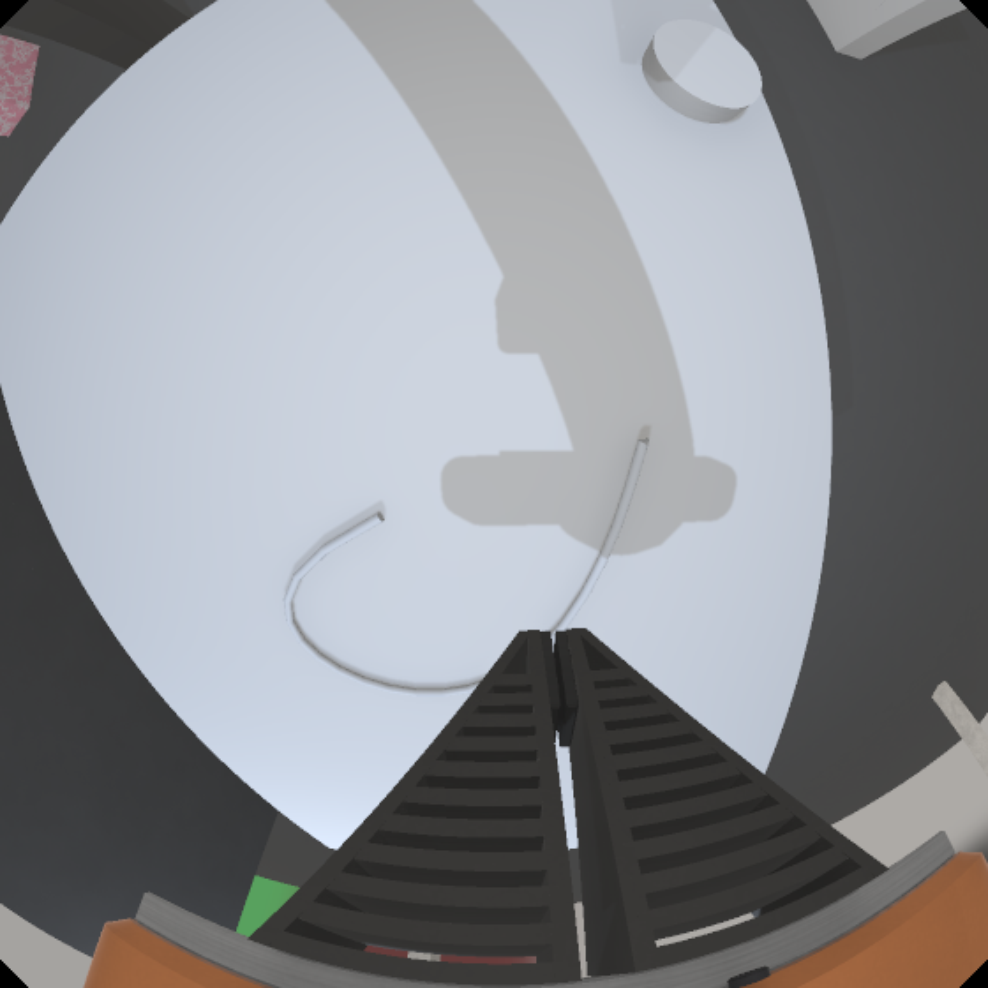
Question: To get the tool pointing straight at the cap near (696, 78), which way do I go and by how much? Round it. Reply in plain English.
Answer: Along its own axes, the gripper should go toward the cap near (696, 78) by 3 inches to the right and 7 inches up.

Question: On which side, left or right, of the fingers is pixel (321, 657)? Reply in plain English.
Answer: To reach pixel (321, 657), the hand has to go left.

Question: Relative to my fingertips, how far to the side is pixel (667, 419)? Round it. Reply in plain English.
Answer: With respect to the gripper tips, the lateral displacement of pixel (667, 419) is 3 inches to the right.

